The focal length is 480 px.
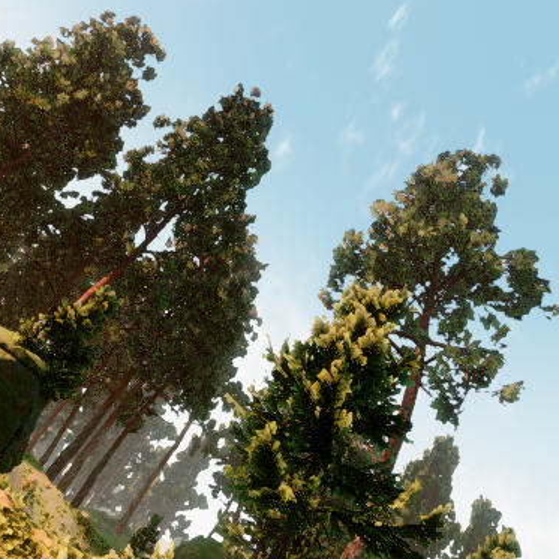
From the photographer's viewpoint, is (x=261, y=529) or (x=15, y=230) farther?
(x=15, y=230)

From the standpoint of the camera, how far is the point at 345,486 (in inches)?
553

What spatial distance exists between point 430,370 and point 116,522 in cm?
4951

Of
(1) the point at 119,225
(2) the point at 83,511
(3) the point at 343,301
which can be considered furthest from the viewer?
(2) the point at 83,511

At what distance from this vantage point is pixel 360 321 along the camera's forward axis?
1494 cm

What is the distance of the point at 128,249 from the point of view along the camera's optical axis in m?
39.9

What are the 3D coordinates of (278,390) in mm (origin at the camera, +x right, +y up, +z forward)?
(-89, -3316, 15600)

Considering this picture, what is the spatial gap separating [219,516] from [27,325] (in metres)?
30.6

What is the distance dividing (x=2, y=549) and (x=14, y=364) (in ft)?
26.0

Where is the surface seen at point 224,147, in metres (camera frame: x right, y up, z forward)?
(-4.04, 9.72, 33.71)

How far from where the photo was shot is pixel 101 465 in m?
38.6

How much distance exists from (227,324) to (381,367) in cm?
3155

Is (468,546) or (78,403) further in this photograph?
(468,546)

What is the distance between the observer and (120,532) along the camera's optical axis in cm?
6393

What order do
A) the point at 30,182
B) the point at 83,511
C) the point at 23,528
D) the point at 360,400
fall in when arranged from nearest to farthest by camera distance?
1. the point at 23,528
2. the point at 360,400
3. the point at 30,182
4. the point at 83,511

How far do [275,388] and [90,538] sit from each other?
58.5 feet

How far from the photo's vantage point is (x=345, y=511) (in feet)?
39.6

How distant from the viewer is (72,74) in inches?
1648

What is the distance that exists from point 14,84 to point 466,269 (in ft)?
152

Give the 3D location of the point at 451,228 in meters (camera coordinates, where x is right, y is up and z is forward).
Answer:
(17.47, 5.54, 49.91)

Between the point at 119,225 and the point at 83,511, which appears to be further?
the point at 83,511

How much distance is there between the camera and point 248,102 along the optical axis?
3767cm

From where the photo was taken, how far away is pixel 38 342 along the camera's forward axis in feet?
50.6
